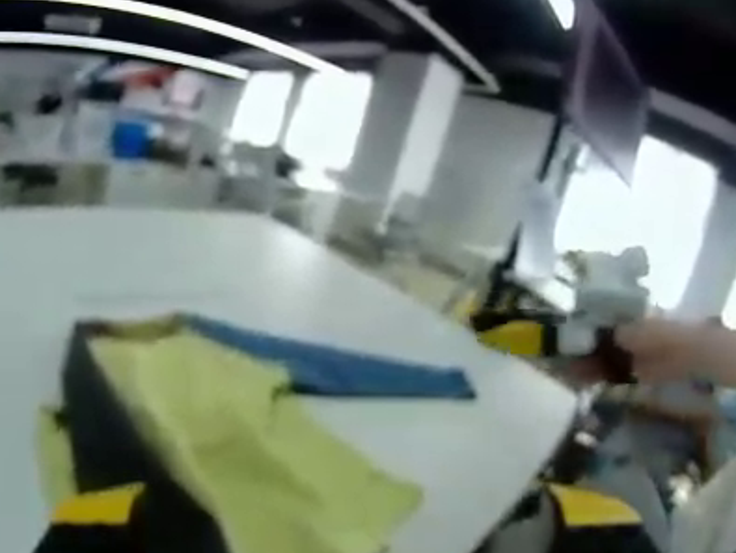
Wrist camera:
Prompt: Give the pixel coordinates of a yellow garment.
Response: (265, 470)

